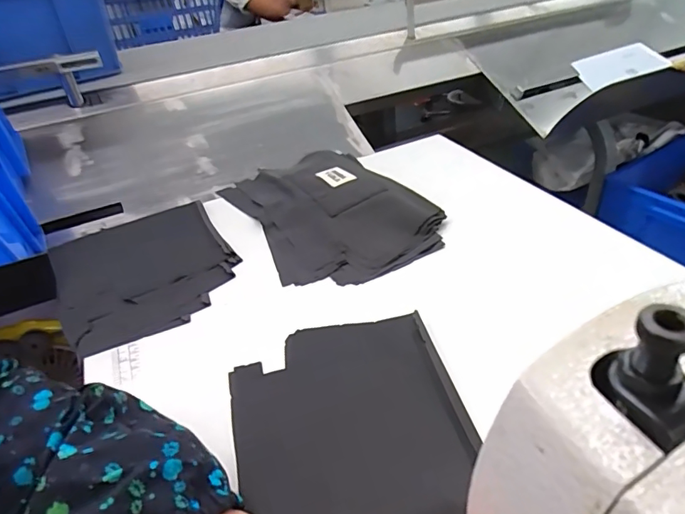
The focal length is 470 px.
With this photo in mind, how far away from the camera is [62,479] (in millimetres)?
240

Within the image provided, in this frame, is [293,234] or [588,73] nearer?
[293,234]

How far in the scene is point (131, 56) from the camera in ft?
3.722

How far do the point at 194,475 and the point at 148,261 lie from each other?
13.08 inches

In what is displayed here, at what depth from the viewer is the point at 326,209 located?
0.550 meters

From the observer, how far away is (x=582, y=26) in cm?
127.6

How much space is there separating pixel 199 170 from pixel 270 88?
255 mm

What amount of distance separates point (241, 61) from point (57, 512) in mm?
902

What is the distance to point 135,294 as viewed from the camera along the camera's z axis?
1.565 feet

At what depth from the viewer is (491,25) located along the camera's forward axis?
1.157 metres

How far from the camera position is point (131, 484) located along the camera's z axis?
0.235 metres

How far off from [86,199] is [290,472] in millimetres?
607

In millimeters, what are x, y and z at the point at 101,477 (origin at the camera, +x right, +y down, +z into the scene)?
(-124, 113, 240)

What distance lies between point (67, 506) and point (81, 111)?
0.790 metres

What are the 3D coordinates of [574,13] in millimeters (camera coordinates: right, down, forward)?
(608, -639, 1218)

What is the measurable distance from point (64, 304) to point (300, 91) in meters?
0.638

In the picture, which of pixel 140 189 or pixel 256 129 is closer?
pixel 140 189

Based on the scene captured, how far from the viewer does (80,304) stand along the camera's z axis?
18.75 inches

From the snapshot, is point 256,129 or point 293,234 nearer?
point 293,234

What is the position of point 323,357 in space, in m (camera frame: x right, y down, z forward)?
(-0.016, 0.083, 0.387)

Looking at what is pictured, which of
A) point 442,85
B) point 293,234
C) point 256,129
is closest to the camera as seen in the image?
point 293,234

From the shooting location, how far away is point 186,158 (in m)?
0.812

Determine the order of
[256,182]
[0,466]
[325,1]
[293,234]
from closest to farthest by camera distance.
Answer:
[0,466] → [293,234] → [256,182] → [325,1]
